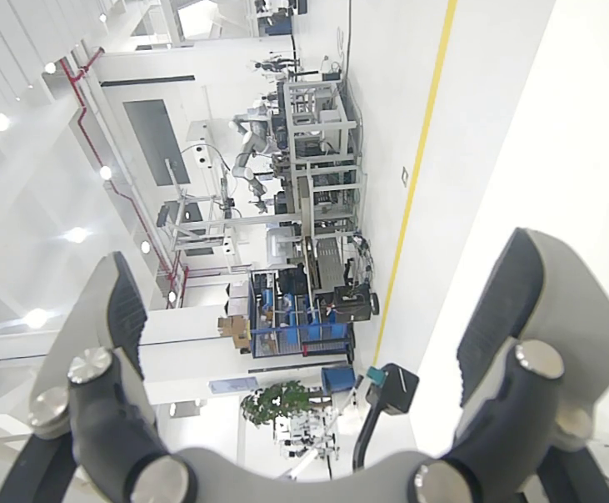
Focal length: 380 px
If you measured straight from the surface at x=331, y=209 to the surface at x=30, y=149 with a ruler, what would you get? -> 368.4cm.
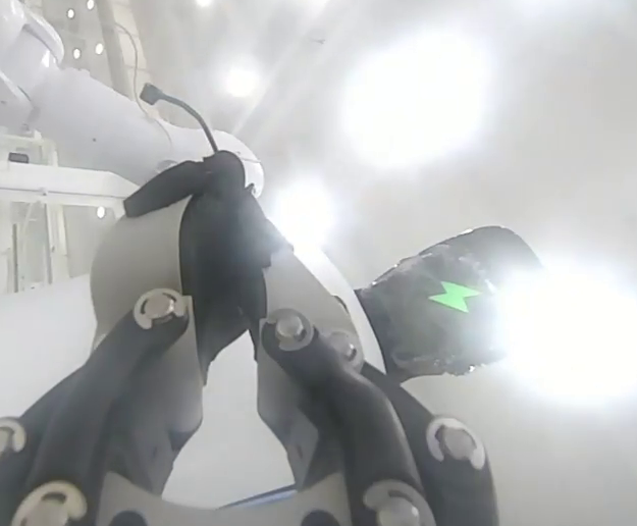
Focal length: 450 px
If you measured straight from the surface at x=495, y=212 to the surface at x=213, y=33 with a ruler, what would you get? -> 387.9cm.
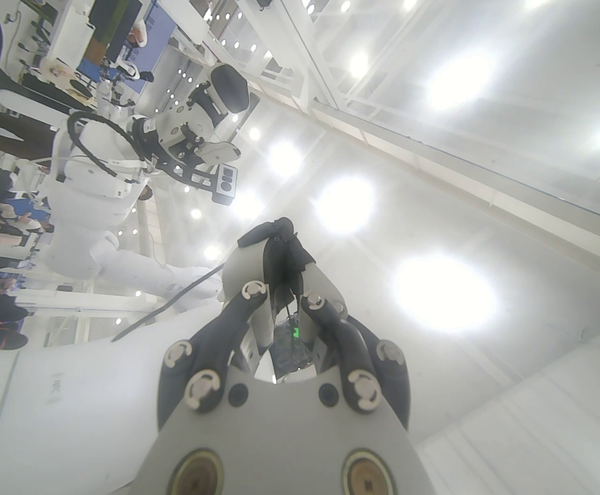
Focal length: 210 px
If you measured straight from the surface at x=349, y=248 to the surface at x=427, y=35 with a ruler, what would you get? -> 385.9cm.
